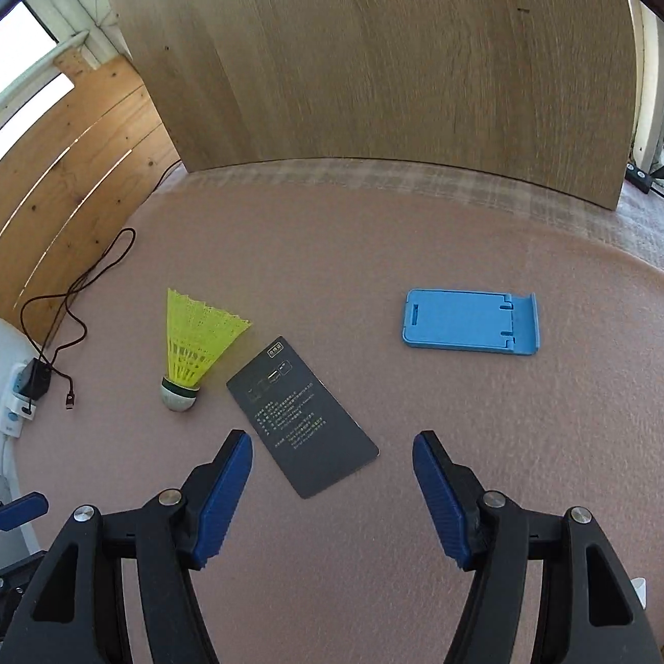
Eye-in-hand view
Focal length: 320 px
If the image were wrongly displayed as its mirror image, which way would one look from the dark grey printed card near (302, 415) to find the yellow plastic shuttlecock, right or left?
[1] right
[2] left
[1] right

Would the dark grey printed card near (302, 415) have to shift left in the image to move horizontally toward the yellow plastic shuttlecock?
[1] no
[2] yes
[2] yes

